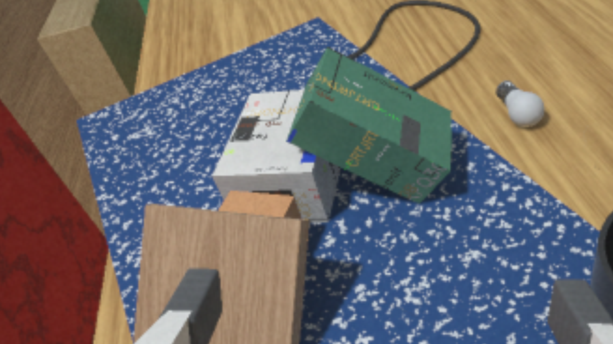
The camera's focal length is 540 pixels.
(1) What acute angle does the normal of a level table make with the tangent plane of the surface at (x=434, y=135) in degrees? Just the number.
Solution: 52
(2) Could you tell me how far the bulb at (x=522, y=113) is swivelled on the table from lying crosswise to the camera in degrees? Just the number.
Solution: 75
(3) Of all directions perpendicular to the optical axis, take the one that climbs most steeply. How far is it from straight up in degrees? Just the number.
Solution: 40
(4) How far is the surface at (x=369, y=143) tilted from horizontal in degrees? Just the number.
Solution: 89
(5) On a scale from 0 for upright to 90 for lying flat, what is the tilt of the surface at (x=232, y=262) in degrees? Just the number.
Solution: 46
